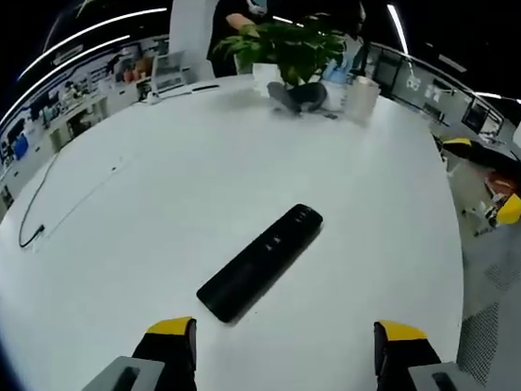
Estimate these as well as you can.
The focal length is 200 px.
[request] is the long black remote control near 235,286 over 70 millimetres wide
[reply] No
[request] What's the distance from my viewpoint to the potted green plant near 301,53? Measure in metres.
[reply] Approximately 0.386 metres.
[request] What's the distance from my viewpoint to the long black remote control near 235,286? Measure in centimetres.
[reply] The camera is 15.8 centimetres from the long black remote control near 235,286.
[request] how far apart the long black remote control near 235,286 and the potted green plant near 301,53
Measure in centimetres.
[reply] Somewhere around 55.6 centimetres.
